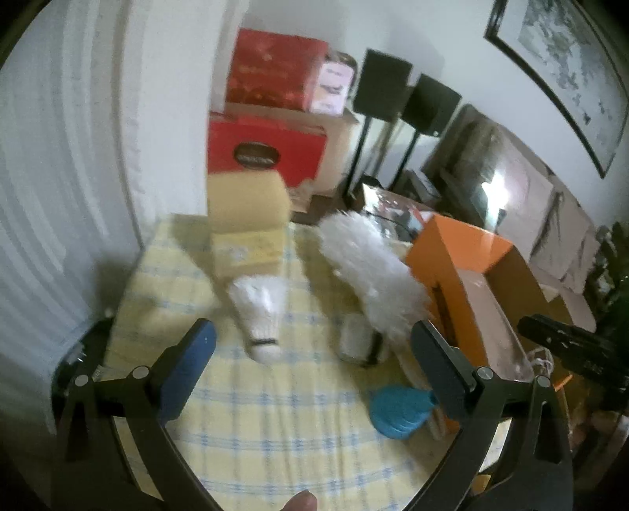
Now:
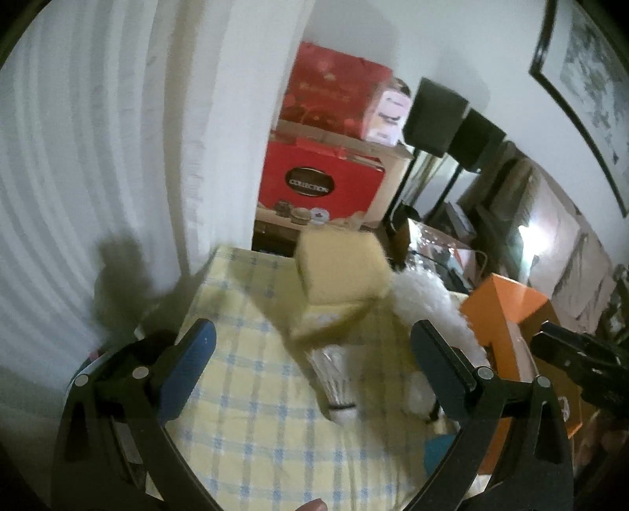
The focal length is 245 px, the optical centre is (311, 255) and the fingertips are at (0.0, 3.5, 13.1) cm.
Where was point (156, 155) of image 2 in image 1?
[104, 139]
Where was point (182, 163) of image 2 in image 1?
[123, 141]
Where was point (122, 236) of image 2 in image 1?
[83, 211]
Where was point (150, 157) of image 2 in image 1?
[100, 141]
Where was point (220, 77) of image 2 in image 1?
[145, 68]
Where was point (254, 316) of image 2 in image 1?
[188, 267]
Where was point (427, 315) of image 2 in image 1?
[350, 250]
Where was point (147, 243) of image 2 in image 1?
[103, 215]
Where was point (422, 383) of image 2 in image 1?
[358, 325]
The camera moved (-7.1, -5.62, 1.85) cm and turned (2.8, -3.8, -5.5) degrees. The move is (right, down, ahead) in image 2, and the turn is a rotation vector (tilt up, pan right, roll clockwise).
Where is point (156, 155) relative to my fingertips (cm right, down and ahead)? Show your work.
Match in image 1: (104, 139)
Lens distortion: too large to triangulate
Depth ≈ 19.6 cm
Right of the camera ≈ -15.7 cm
Down from the camera ≈ -10.1 cm
Offset = (right, down, depth) − fingertips = (-15.7, -10.1, 19.6) − (0.0, 3.5, 13.1) = (-15.7, -13.6, 6.5) cm
If I closed now, would that point be between the fingertips? no
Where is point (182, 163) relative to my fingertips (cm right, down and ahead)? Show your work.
Match in image 1: (123, 141)
Lens distortion: too large to triangulate
Depth ≈ 20.9 cm
Right of the camera ≈ -13.0 cm
Down from the camera ≈ -9.3 cm
Offset = (right, down, depth) − fingertips = (-13.0, -9.3, 20.9) − (0.0, 3.5, 13.1) = (-13.0, -12.8, 7.8) cm
If I closed now, would that point be between the fingertips? no
